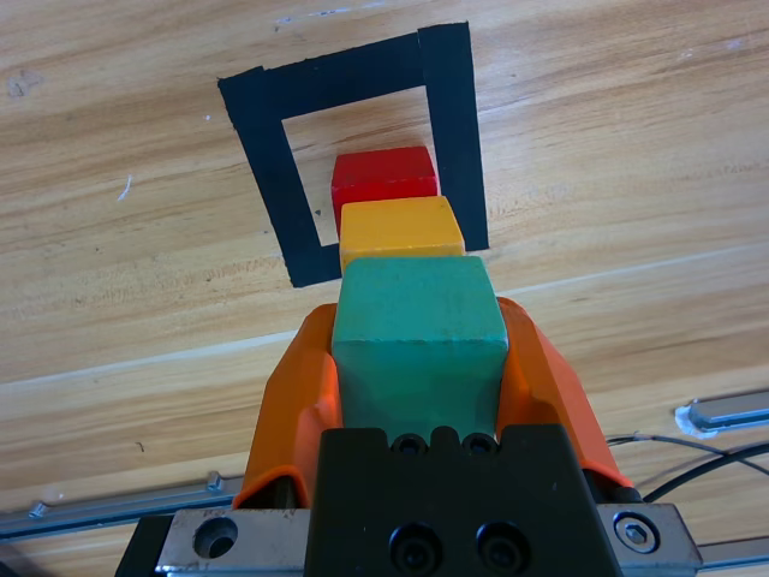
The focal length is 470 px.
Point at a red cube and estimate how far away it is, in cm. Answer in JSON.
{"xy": [397, 173], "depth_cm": 18.2}
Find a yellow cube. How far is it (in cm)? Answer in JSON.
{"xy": [401, 227], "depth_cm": 15.7}
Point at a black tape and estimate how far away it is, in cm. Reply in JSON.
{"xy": [430, 57], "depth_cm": 18.9}
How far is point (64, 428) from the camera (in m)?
0.300
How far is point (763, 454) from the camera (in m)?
0.340
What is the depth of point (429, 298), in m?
0.121
